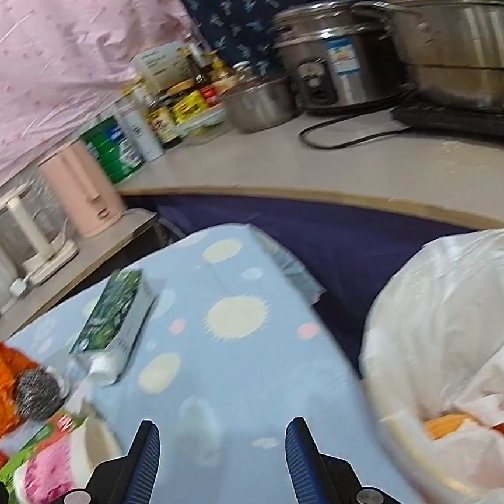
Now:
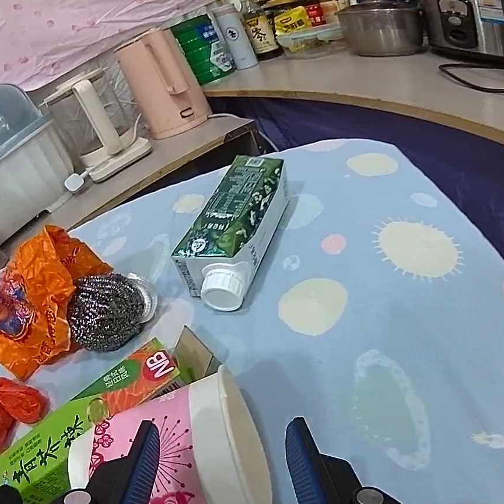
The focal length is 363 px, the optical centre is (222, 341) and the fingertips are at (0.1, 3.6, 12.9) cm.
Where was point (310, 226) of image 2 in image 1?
[165, 315]
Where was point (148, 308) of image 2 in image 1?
[63, 388]
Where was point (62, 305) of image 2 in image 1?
[8, 392]
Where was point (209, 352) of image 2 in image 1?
[95, 411]
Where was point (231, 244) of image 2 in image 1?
[102, 341]
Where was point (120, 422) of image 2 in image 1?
[41, 460]
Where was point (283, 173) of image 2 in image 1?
[142, 280]
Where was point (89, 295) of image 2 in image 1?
[24, 384]
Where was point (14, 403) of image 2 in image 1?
out of view
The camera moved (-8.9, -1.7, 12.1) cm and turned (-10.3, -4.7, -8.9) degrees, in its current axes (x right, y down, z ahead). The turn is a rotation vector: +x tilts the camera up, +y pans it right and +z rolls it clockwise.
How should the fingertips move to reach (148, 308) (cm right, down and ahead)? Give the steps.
Match in image 1: (63, 388)
Lens distortion: too large to triangulate
Depth ≈ 25.9 cm
Right of the camera = (x − centre x) × depth ÷ focal length = (148 − 222) × 25.9 ÷ 363 = -5.3 cm
Down from the camera = (y − centre y) × depth ÷ focal length = (308 − 341) × 25.9 ÷ 363 = -2.4 cm
Offset = (right, down, depth) − fingertips = (-5.3, -2.4, 25.9) − (0.1, 3.6, 12.9) = (-5.4, -6.0, 13.0) cm
Between the fingers? no
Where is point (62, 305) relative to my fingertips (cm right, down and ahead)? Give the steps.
Match in image 1: (8, 392)
Lens distortion: too large to triangulate
Depth ≈ 23.5 cm
Right of the camera ≈ -11.2 cm
Down from the camera ≈ -2.5 cm
Offset = (right, down, depth) − fingertips = (-11.2, -2.5, 23.5) − (0.1, 3.6, 12.9) = (-11.3, -6.1, 10.6) cm
Between the fingers? no
